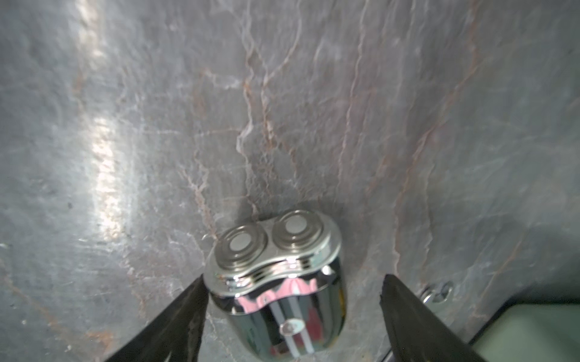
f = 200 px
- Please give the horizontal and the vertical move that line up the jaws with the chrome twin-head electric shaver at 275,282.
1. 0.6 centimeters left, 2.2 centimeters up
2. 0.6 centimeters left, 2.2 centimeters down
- 1
